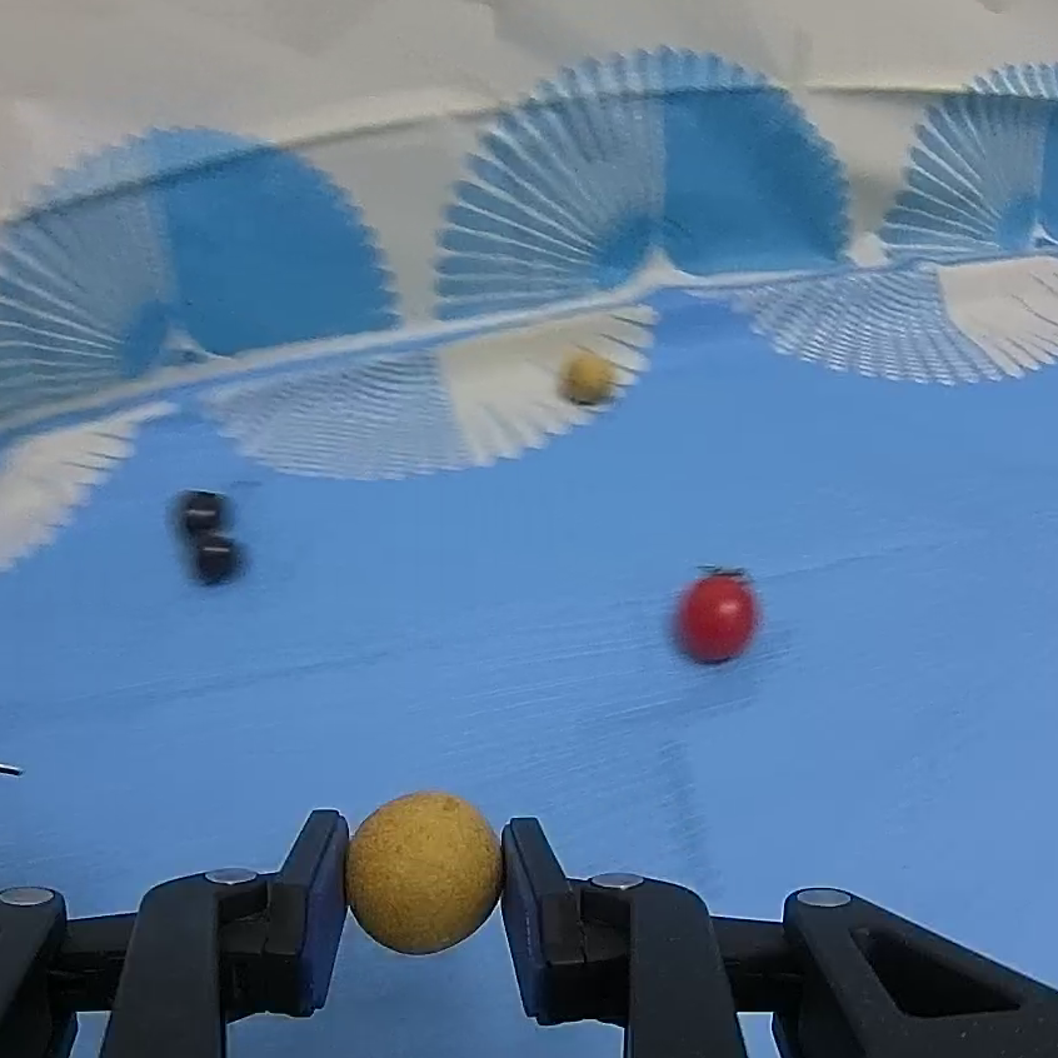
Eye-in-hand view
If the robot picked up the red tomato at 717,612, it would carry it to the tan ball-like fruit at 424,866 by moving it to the left in the frame.
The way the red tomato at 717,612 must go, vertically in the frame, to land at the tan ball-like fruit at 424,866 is down.
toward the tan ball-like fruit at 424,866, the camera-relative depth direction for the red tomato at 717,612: closer
